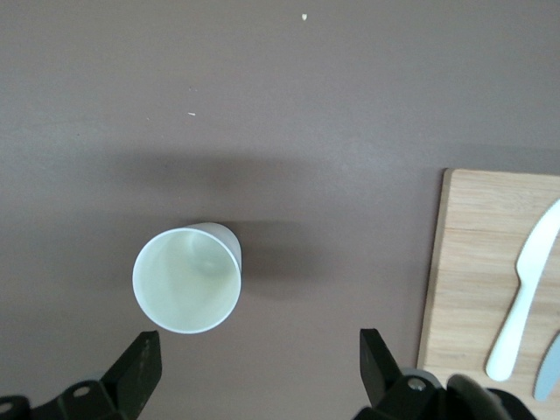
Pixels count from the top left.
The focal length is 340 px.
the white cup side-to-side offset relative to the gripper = left: 2.8 inches
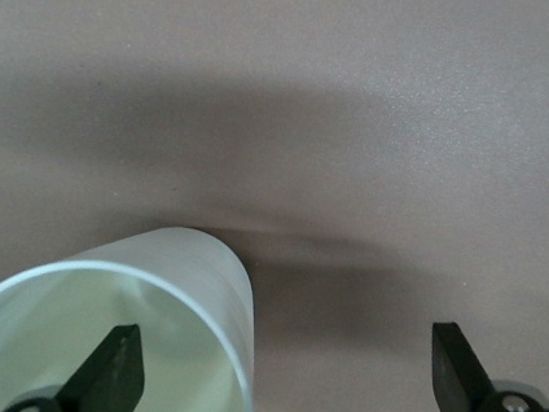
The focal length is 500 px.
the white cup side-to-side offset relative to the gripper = left: 0.9 inches
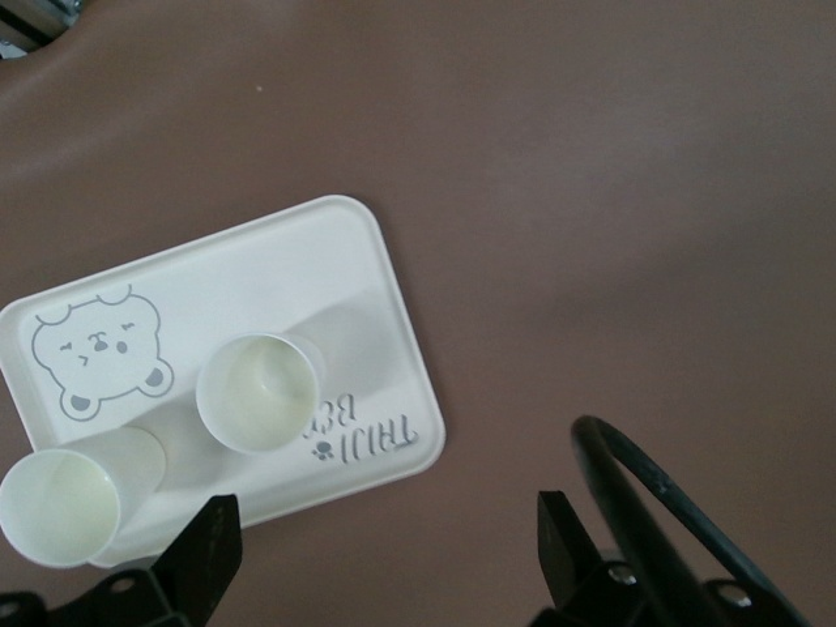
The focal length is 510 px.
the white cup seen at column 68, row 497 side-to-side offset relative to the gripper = left: 9.4 inches
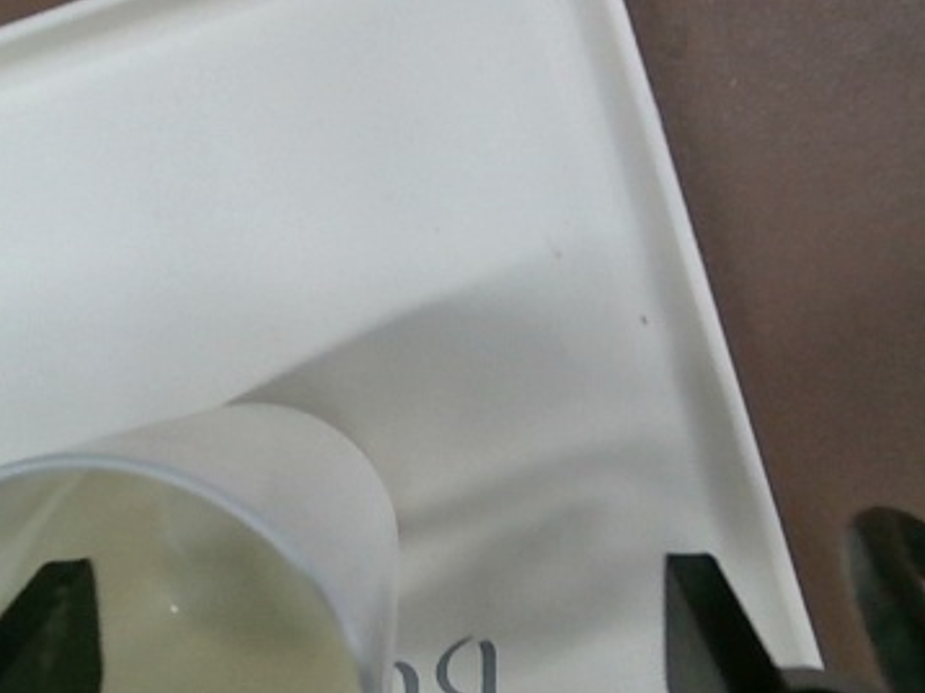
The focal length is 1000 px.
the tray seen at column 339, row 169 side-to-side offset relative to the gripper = left: 0.4 inches
